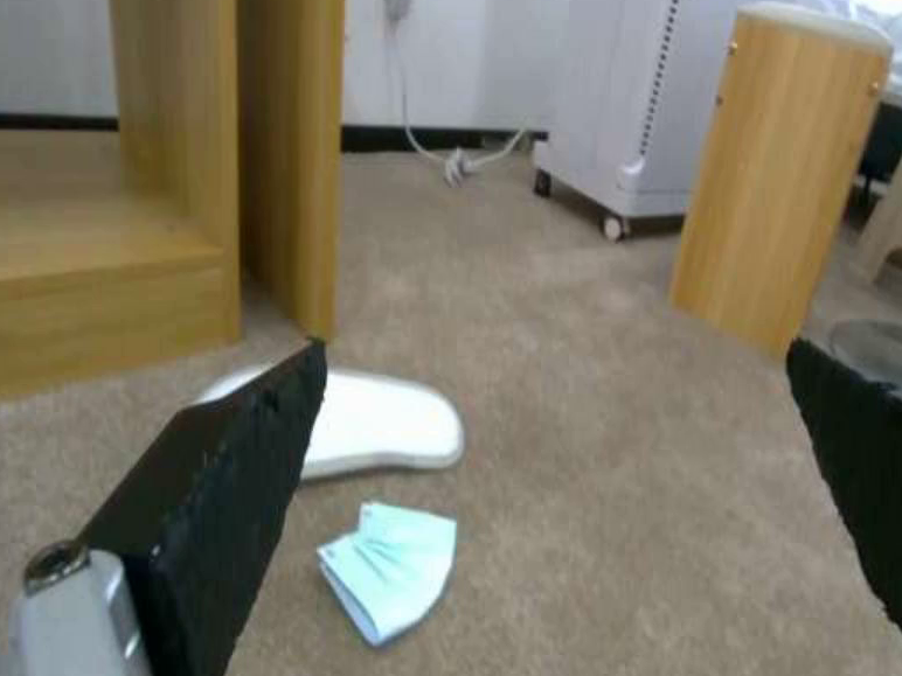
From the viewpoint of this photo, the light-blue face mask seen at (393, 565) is 48 centimetres away.
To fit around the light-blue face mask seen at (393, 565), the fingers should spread 11 centimetres.
